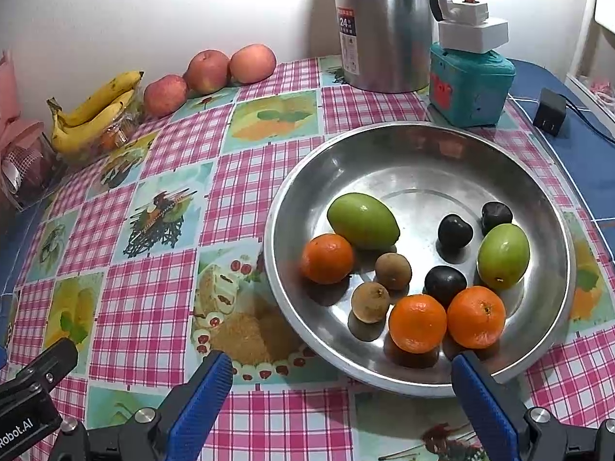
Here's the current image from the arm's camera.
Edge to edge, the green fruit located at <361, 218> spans 3.6 cm.
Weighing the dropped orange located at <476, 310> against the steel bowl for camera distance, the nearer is the dropped orange.
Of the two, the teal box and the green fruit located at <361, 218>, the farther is the teal box.
